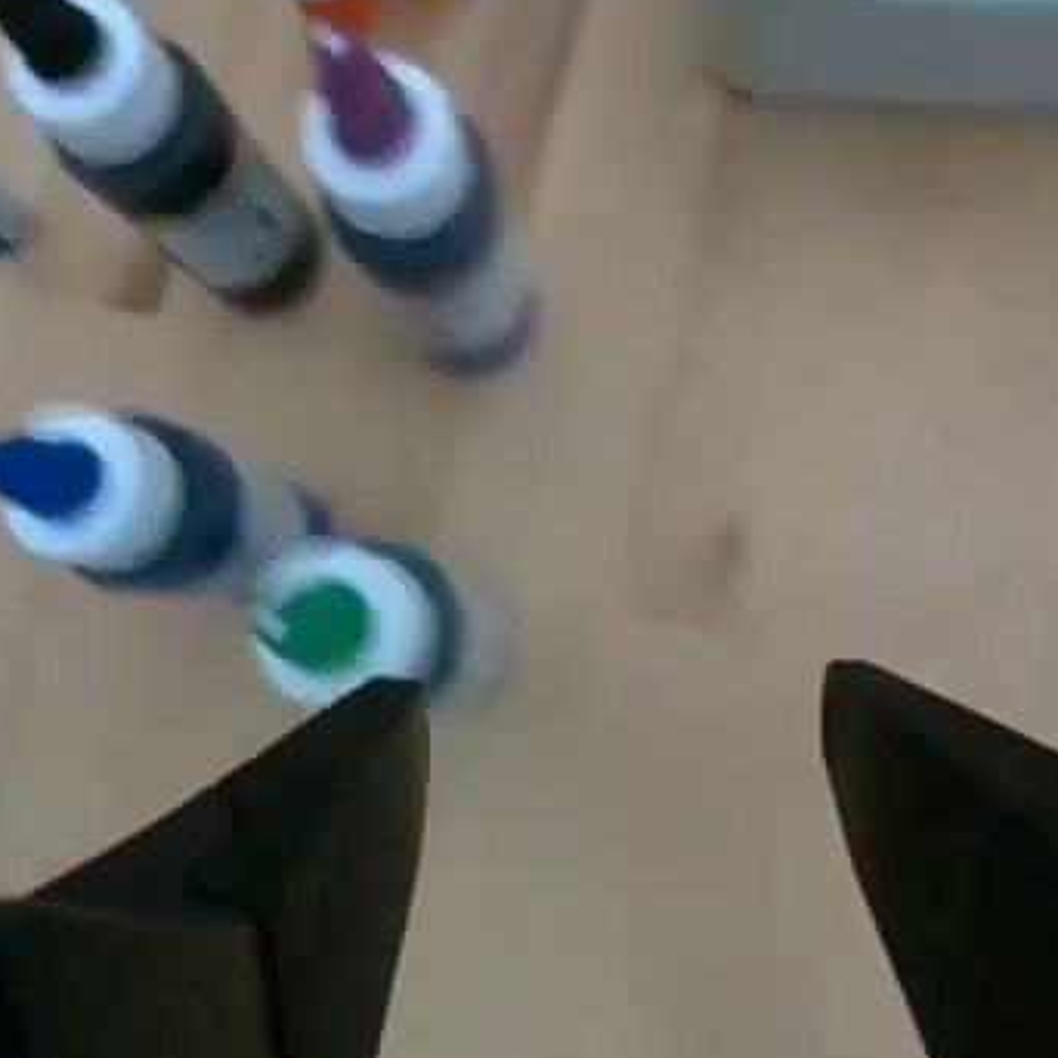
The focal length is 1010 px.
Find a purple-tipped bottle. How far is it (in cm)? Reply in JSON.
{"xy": [400, 165], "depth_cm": 17.1}
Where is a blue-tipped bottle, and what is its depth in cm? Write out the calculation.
Pixel: (134, 505)
Edges: (103, 582), (174, 424)
Size in pixels = √((174 − 103)² + (582 − 424)²) = 173 px
Real size ≈ 3.1 cm
Depth = focal length × real size ÷ size in pixels = 1010 × 3.1 ÷ 173 = 18.1 cm
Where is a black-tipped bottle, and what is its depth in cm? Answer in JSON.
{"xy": [106, 85], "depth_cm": 18.2}
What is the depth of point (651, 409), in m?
0.255
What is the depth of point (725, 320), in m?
0.256
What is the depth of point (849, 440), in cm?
24.8
